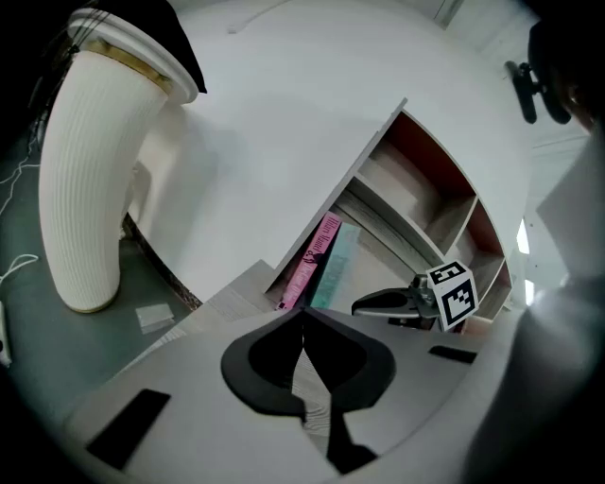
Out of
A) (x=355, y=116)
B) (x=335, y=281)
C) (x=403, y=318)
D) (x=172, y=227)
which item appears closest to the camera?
(x=403, y=318)

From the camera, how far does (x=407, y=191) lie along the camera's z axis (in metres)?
0.370

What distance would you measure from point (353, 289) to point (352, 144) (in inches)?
18.24

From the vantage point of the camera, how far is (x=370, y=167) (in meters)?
0.374

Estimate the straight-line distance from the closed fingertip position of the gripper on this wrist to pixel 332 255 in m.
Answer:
0.158

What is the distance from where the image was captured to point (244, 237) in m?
0.458

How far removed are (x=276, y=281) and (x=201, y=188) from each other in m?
0.432

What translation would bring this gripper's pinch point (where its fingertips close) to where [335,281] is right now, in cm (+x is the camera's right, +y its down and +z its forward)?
(5.8, 2.8, 15.5)

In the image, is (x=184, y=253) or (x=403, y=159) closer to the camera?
(x=403, y=159)

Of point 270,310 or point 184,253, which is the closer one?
point 270,310

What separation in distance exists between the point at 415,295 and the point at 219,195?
589 millimetres

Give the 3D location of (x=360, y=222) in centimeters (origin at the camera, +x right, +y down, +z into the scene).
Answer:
(17.4, -4.9, 39.6)

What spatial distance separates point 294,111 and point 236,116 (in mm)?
212

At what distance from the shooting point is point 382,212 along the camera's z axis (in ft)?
1.106

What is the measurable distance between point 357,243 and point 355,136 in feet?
1.092

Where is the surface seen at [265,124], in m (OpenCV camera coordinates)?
(-0.118, -0.381, 0.389)

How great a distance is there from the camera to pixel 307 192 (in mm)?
413

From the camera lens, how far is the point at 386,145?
0.353 m

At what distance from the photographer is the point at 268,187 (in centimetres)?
42.3

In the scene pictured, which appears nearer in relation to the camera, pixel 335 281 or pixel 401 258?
pixel 335 281

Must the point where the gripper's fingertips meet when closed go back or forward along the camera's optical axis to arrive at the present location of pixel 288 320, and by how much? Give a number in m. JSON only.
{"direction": "back", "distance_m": 0.025}

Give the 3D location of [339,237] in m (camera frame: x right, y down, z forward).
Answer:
(0.070, -0.003, 0.252)

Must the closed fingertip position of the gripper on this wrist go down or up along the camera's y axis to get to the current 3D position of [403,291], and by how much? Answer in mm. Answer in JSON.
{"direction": "down", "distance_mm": 44}

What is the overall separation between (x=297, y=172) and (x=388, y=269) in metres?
0.422

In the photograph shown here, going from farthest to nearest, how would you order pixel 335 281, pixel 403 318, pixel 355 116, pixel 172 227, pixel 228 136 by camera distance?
pixel 172 227 → pixel 228 136 → pixel 355 116 → pixel 335 281 → pixel 403 318

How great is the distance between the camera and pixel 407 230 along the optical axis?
301 mm

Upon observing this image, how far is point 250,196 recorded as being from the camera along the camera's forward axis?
1.424ft
